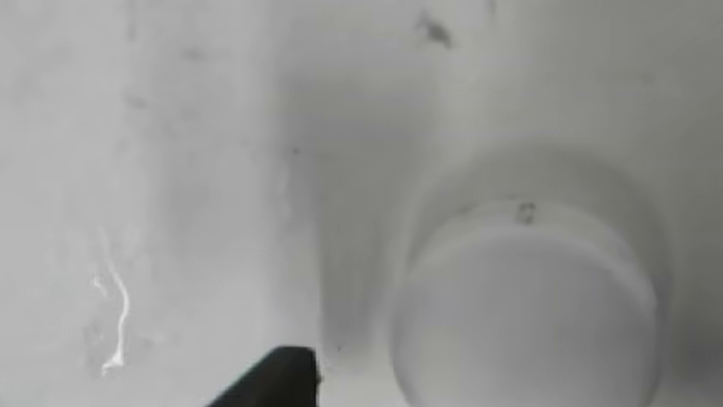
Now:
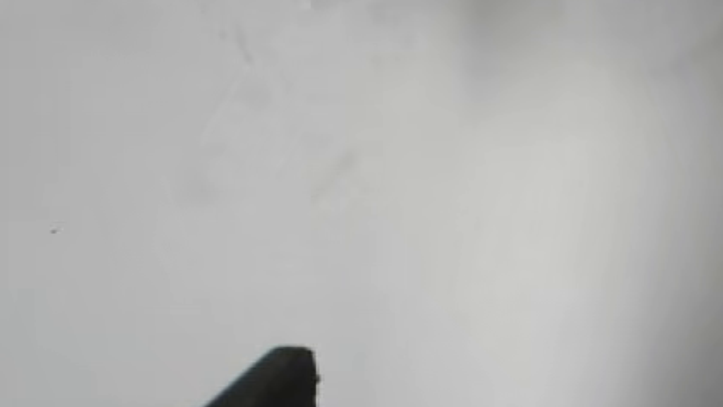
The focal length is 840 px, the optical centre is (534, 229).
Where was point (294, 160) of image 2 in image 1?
out of view
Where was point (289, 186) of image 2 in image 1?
out of view
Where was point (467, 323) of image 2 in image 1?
out of view
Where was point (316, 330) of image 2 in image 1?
out of view
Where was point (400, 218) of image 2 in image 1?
out of view
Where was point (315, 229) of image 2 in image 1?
out of view
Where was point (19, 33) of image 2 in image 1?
out of view
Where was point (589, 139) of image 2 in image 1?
out of view
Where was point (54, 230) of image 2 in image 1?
out of view
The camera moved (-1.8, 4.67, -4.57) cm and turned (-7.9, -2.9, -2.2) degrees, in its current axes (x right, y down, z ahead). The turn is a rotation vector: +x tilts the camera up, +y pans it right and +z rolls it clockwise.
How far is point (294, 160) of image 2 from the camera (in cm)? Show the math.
Same point in image 1: out of view, so can't triangulate
Depth by eye ~ 20.1 cm
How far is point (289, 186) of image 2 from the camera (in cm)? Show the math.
Same point in image 1: out of view, so can't triangulate
Depth by eye ~ 20.5 cm
